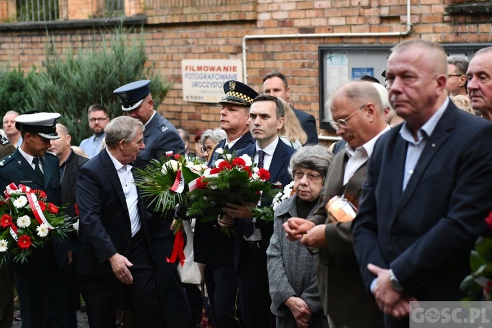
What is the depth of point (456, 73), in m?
6.67
